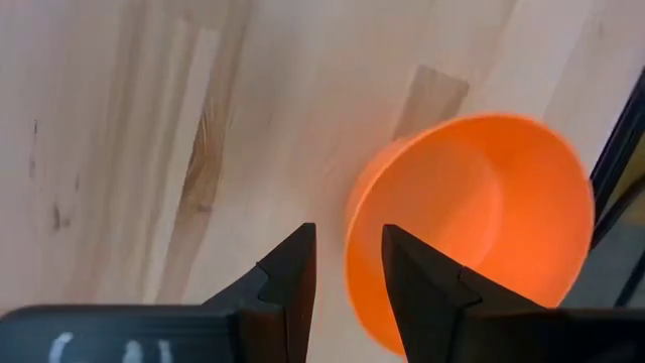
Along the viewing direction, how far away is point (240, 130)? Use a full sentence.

Looking through the camera, point (240, 130) is about 15.6 centimetres away.

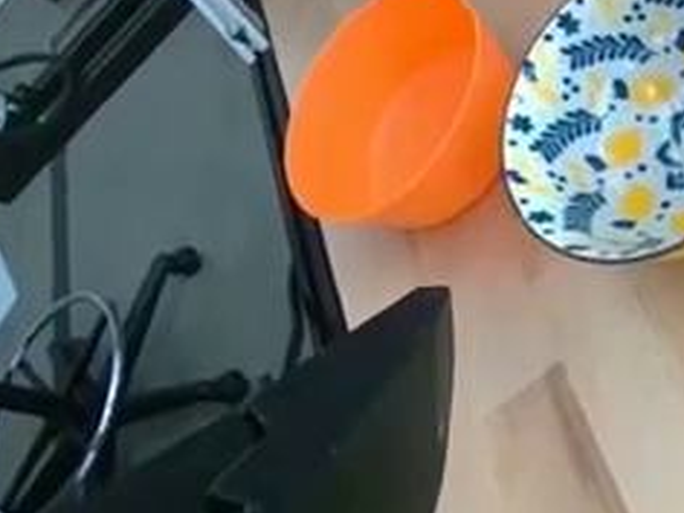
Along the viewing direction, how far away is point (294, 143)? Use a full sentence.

Looking through the camera, point (294, 143) is about 46.3 centimetres away.

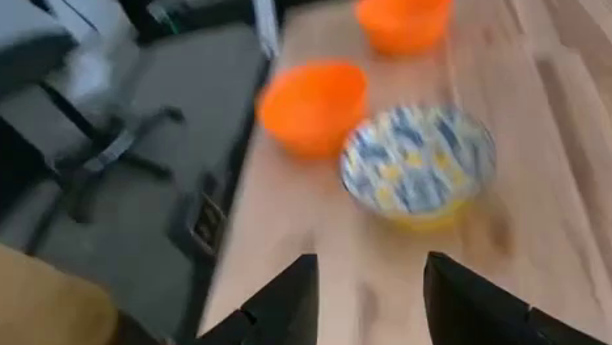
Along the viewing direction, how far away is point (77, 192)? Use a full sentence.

Looking through the camera, point (77, 192) is about 201.8 centimetres away.

